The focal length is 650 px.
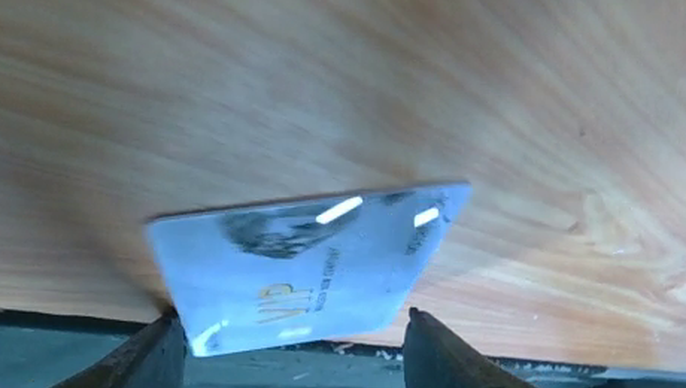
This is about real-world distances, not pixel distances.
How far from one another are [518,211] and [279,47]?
64 millimetres

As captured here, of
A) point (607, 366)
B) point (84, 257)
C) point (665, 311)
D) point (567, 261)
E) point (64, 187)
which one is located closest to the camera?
point (64, 187)

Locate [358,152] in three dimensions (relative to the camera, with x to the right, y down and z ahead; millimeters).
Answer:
(2, -5, 86)

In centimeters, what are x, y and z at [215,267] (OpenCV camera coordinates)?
(-2.3, 1.3, 11.4)

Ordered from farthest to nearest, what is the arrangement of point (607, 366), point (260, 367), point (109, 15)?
1. point (607, 366)
2. point (260, 367)
3. point (109, 15)

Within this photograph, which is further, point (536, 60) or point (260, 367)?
point (260, 367)

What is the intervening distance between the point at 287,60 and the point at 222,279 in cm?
6.4

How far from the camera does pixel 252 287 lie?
127mm

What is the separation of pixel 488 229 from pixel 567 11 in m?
0.058

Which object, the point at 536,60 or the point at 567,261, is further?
the point at 567,261

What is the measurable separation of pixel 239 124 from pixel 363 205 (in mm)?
31

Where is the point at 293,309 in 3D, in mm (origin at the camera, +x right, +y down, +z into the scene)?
(-12, 27, 146)

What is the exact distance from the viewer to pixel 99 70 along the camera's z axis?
6.3 centimetres

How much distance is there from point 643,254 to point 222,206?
106mm

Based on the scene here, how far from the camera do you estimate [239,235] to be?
103 millimetres

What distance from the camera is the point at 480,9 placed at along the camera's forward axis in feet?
0.214

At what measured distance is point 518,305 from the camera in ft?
0.585

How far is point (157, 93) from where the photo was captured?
0.223 feet

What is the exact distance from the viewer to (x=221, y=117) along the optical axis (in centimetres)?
7.3

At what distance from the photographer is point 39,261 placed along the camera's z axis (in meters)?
0.100

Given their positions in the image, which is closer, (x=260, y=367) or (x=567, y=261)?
(x=567, y=261)

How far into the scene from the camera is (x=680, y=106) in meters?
0.089

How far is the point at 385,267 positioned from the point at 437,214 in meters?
0.025
